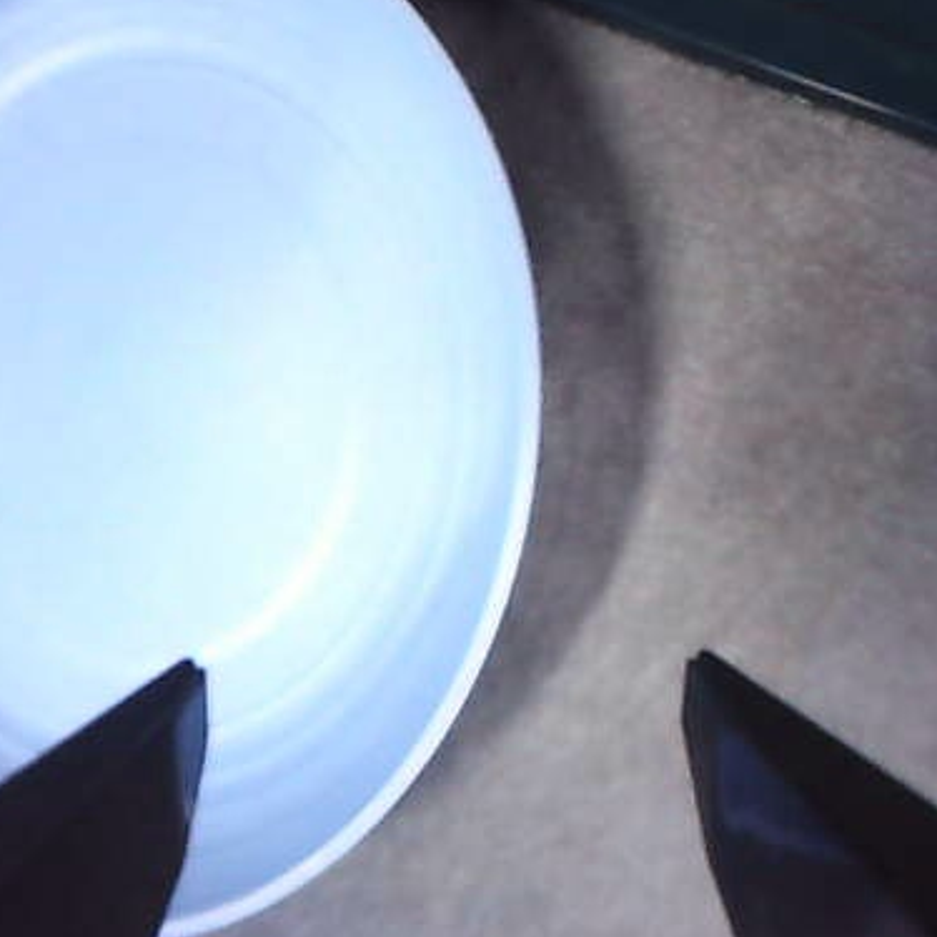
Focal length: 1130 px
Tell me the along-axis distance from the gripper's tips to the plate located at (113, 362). 12.6 cm
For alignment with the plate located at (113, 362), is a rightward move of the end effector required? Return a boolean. false
